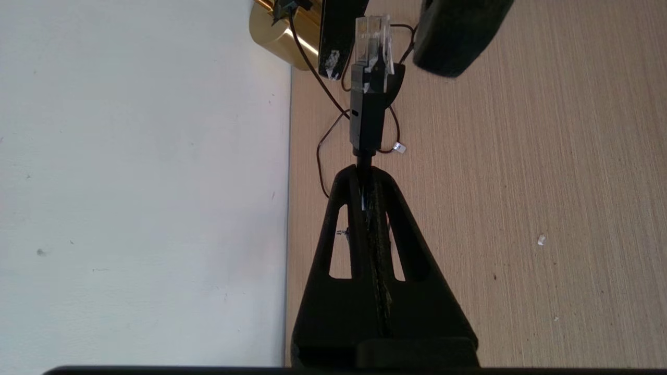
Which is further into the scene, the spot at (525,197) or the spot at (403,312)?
the spot at (525,197)

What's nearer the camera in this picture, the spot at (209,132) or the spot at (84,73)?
the spot at (84,73)

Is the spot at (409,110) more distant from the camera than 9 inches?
yes

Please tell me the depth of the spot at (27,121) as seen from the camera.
13.4 inches

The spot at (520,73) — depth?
16.0 inches

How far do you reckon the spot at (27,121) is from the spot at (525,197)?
21.0 inches

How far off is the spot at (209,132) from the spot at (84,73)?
6.4 inches

